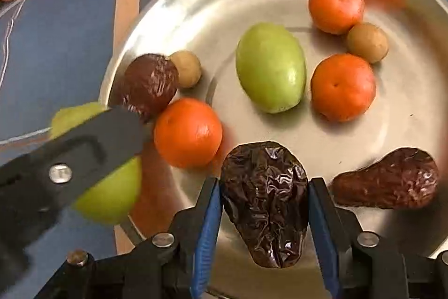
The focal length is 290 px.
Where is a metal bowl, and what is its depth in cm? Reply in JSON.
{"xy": [436, 104], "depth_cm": 15.4}
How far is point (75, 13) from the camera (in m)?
0.235
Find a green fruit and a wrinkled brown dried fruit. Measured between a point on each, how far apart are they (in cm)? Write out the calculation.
Green fruit: at (271, 72), depth ≈ 14.5 cm
Wrinkled brown dried fruit: at (146, 89), depth ≈ 14.5 cm
Difference in the image plane ≈ 6.7 cm
Depth difference = 14.5 - 14.5 = 0.0 cm
Distance = √(difference in the image plane² + depth difference²) = √(6.7² + 0.0²) = 6.7 cm
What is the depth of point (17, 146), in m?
0.199
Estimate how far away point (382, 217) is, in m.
0.140
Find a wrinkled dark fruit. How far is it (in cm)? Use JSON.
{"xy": [263, 182], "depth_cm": 10.5}
